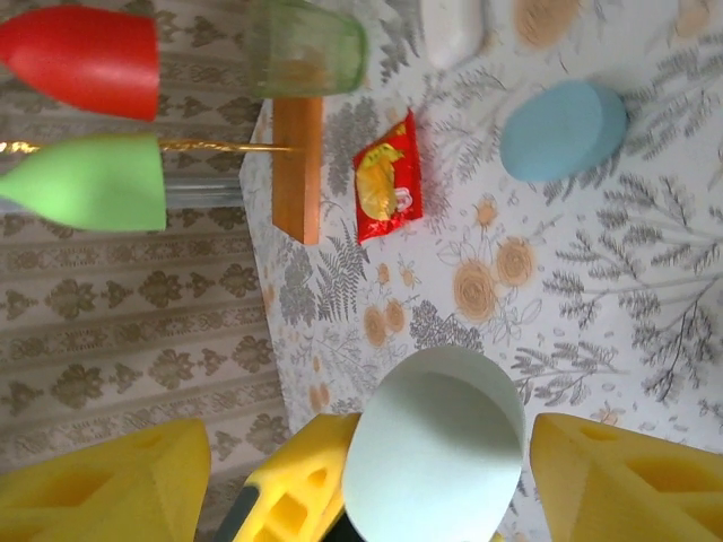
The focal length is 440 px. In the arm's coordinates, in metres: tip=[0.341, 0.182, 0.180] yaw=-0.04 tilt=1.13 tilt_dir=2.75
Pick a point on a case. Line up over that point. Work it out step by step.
Case: pixel (435, 452)
Where the gripper would land: (420, 425)
Error right in the picture ≈ 0.003 m
Error up in the picture ≈ -0.006 m
Picture right, in the arm's axes = (cos(yaw), sin(yaw)) = (cos(-0.04), sin(-0.04)) = (0.999, -0.040)
Picture up, in the arm's axes = (-sin(yaw), cos(yaw)) = (0.040, 0.999)
Move = error right × picture right + error up × picture up = 0.003 × (0.999, -0.040) + (-0.006) × (0.040, 0.999) = (0.003, -0.006) m
Target = tip + move = (0.341, 0.182) + (0.003, -0.006) = (0.344, 0.176) m
Length of the move = √(0.003² + (-0.006)²) = 0.007 m
Lined up already (within 0.02 m)? 0.007 < 0.02, so yes
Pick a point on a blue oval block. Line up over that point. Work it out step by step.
Blue oval block: pixel (565, 130)
Where the gripper would land: (420, 425)
Error right in the picture ≈ -0.064 m, ignoring height (the point only appears right of the landing spot because of the viewpoint)
Error up in the picture ≈ 0.084 m
Picture right, in the arm's axes = (cos(yaw), sin(yaw)) = (cos(-0.04), sin(-0.04)) = (0.999, -0.040)
Picture up, in the arm's axes = (-sin(yaw), cos(yaw)) = (0.040, 0.999)
Move = error right × picture right + error up × picture up = -0.064 × (0.999, -0.040) + 0.084 × (0.040, 0.999) = (-0.061, 0.086) m
Target = tip + move = (0.341, 0.182) + (-0.061, 0.086) = (0.280, 0.268) m
Length of the move = √((-0.061)² + 0.086²) = 0.105 m
Lined up already (within 0.02 m)? 0.105 ≥ 0.02, so no
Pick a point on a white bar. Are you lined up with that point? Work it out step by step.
White bar: pixel (452, 28)
Where the gripper would land: (420, 425)
Error right in the picture ≈ -0.146 m, ignoring height (the point only appears right of the landing spot because of the viewpoint)
Error up in the picture ≈ 0.158 m
Picture right, in the arm's axes = (cos(yaw), sin(yaw)) = (cos(-0.04), sin(-0.04)) = (0.999, -0.040)
Picture up, in the arm's axes = (-sin(yaw), cos(yaw)) = (0.040, 0.999)
Move = error right × picture right + error up × picture up = -0.146 × (0.999, -0.040) + 0.158 × (0.040, 0.999) = (-0.140, 0.164) m
Target = tip + move = (0.341, 0.182) + (-0.140, 0.164) = (0.201, 0.346) m
Length of the move = √((-0.140)² + 0.164²) = 0.216 m
Lined up (within 0.02 m)? 0.216 ≥ 0.02, so no
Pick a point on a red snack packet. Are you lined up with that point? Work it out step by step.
Red snack packet: pixel (386, 181)
Where the gripper would land: (420, 425)
Error right in the picture ≈ -0.237 m
Error up in the picture ≈ 0.075 m
Picture right, in the arm's axes = (cos(yaw), sin(yaw)) = (cos(-0.04), sin(-0.04)) = (0.999, -0.040)
Picture up, in the arm's axes = (-sin(yaw), cos(yaw)) = (0.040, 0.999)
Move = error right × picture right + error up × picture up = -0.237 × (0.999, -0.040) + 0.075 × (0.040, 0.999) = (-0.234, 0.084) m
Target = tip + move = (0.341, 0.182) + (-0.234, 0.084) = (0.107, 0.266) m
Length of the move = √((-0.234)² + 0.084²) = 0.249 m
Lined up (within 0.02 m)? 0.249 ≥ 0.02, so no
